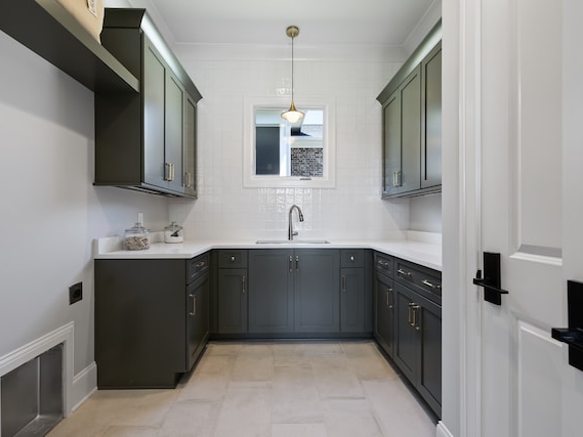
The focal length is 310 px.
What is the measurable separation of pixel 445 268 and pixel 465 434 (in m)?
0.68

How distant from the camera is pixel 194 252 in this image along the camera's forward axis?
7.23ft

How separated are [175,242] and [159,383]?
121 centimetres

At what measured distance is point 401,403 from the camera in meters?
1.97

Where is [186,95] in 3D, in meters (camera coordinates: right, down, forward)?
(-1.00, -1.17, 2.93)

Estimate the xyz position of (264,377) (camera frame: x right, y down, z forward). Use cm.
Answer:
(-20, 116, 226)

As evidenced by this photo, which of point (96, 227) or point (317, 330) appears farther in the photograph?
point (317, 330)

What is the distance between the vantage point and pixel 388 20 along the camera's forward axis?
304 cm

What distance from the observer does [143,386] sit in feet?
6.81

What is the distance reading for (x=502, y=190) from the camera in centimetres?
108

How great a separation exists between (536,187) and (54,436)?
95.9 inches

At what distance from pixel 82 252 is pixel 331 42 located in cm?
310

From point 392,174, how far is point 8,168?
115 inches

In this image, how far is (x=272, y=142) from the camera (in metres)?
3.51

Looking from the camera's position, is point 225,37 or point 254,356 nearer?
point 254,356

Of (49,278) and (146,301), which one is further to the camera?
(146,301)

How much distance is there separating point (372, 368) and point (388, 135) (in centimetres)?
223

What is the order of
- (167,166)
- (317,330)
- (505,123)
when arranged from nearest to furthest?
(505,123) → (167,166) → (317,330)

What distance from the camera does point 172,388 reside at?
209 cm

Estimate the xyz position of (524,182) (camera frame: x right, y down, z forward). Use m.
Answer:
(0.72, -0.11, 0.98)

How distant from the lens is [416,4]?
283cm

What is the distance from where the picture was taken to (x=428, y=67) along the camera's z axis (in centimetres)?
231

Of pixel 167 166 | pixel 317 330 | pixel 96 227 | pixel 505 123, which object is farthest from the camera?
pixel 317 330
